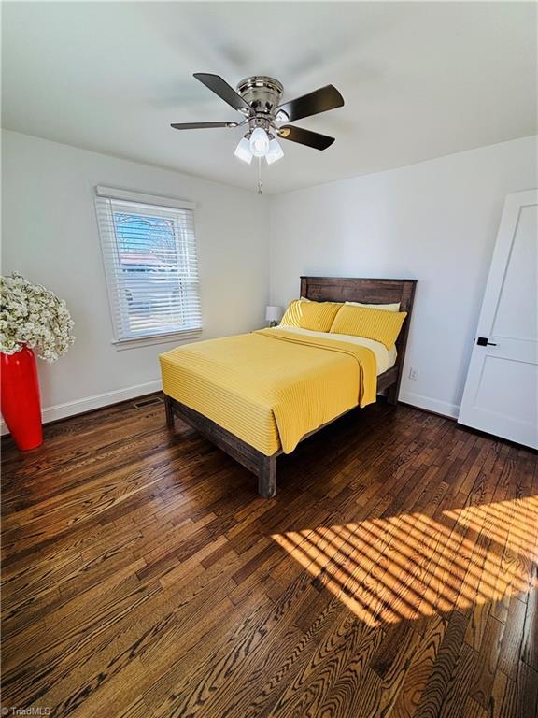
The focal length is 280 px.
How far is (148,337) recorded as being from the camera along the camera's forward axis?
3.30m

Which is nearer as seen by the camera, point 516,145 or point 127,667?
point 127,667

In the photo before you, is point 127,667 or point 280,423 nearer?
point 127,667

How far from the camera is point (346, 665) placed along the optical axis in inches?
42.7

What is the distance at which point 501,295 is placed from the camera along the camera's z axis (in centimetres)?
239

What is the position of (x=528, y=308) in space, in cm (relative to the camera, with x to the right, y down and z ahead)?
(209, -40, 228)

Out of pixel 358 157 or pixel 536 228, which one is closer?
pixel 536 228

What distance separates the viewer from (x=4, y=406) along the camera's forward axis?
7.23 feet

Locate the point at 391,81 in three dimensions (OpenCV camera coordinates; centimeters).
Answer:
(70, -158, 161)

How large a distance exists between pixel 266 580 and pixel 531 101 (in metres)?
3.17

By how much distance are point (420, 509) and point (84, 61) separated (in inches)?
125

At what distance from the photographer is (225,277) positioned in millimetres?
3914

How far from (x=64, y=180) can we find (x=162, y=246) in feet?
3.18

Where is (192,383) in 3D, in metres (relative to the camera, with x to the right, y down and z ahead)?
(-0.60, 0.19, 2.22)

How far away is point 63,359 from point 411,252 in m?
3.69

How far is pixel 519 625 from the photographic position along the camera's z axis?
121 centimetres

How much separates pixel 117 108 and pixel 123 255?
4.27 ft

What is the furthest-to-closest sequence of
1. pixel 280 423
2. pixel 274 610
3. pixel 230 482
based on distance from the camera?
pixel 230 482 > pixel 280 423 > pixel 274 610

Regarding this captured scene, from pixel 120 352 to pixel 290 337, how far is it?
1.90m

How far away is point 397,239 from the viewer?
3062 millimetres

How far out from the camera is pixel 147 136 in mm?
2312

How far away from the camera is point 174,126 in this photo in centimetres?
162

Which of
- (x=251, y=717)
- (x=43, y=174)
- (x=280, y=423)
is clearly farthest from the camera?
(x=43, y=174)
